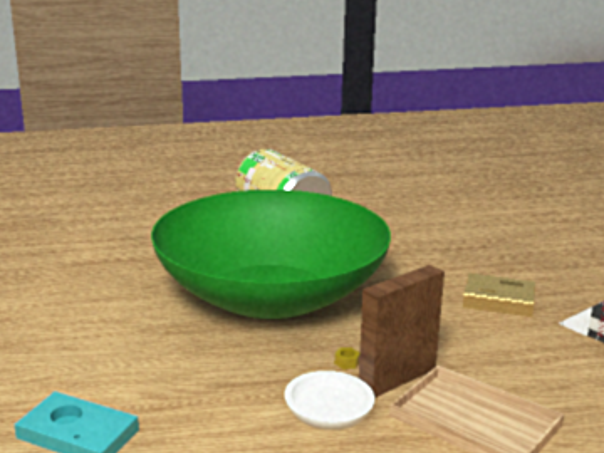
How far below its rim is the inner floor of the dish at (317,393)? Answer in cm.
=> Approx. 0.9 centimetres
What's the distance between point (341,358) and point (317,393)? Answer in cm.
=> Approx. 4.8 centimetres
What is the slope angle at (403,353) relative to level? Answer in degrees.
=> Approx. 90 degrees
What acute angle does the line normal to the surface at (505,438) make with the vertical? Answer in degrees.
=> Approx. 0 degrees
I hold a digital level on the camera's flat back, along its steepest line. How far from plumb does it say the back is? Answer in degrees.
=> Approx. 23 degrees
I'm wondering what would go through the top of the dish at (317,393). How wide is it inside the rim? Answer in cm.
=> Approx. 6.0 centimetres
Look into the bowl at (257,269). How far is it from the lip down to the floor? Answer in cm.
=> Approx. 6.4 centimetres
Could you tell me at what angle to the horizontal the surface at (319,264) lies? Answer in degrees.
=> Approx. 34 degrees
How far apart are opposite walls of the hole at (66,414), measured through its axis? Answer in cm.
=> Approx. 2.4 centimetres
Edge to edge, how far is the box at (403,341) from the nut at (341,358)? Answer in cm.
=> Approx. 2.5 centimetres
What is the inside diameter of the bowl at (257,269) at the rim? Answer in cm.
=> Approx. 22.6 centimetres
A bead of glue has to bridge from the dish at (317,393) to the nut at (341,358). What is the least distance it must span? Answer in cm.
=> Approx. 2.4 centimetres
